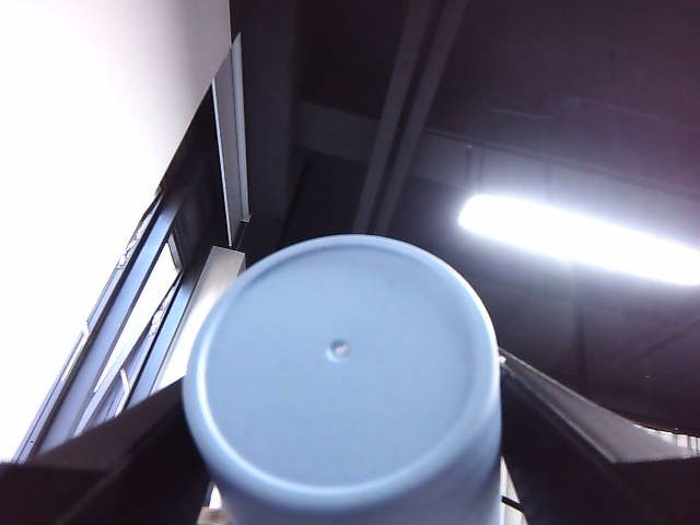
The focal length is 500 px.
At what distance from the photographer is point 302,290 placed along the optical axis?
0.10 meters

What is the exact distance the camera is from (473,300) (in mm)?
98

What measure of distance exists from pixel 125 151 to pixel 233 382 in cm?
135.3

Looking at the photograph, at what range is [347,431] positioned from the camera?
8.2 cm

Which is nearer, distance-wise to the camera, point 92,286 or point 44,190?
point 44,190

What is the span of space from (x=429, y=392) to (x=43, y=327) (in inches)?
55.69

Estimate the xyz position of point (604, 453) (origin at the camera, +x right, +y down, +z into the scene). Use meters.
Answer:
(0.039, 0.031, 0.080)

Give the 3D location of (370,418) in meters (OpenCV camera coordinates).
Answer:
(0.002, 0.026, 0.084)

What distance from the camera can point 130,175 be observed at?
134.4 cm

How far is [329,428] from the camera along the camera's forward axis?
0.272 ft

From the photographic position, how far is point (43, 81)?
0.93 m

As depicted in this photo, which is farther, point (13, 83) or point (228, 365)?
point (13, 83)

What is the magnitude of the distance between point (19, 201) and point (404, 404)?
1.14m

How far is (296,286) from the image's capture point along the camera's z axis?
0.340ft

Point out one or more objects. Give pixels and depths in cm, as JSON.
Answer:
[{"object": "pale blue cup", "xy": [340, 362], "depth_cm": 9.1}]

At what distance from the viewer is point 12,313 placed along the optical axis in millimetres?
1114

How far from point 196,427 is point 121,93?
1284 millimetres

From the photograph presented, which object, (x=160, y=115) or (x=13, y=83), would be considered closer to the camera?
(x=13, y=83)
